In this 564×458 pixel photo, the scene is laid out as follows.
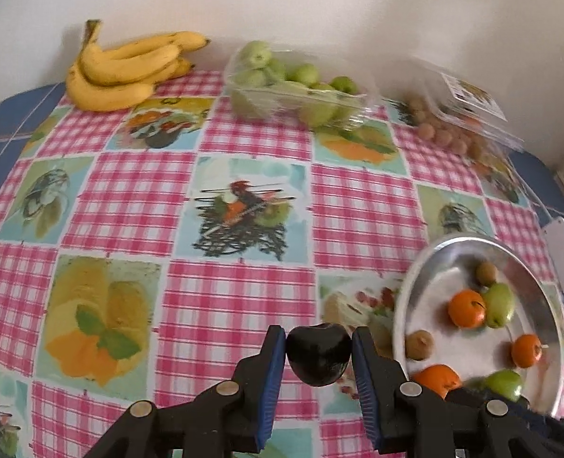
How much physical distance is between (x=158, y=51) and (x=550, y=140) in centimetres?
77.2

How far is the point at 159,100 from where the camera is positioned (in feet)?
1.174

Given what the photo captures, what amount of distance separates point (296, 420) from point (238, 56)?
40.5cm

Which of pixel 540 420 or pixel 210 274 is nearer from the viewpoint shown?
pixel 540 420

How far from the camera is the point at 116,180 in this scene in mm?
272

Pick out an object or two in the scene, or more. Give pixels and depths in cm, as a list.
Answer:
- round metal tray (542, 298): 22.5 cm
- dark plum (318, 359): 11.1 cm

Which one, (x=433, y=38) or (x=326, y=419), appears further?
(x=433, y=38)

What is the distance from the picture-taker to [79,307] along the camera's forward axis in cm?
19.9

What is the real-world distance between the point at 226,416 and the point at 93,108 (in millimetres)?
428

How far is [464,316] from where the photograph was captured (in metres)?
0.212

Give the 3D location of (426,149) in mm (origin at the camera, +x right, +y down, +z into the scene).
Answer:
(205, -120, 374)

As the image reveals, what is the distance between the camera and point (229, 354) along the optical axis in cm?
20.0

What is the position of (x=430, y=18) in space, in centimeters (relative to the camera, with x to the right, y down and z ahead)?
(21.2, -33.4, 31.7)

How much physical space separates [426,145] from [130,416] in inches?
17.49

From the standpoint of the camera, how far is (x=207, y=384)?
0.185 m

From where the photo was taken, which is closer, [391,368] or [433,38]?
[391,368]

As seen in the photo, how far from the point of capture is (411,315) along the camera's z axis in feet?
0.740

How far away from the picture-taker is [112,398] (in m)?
0.166
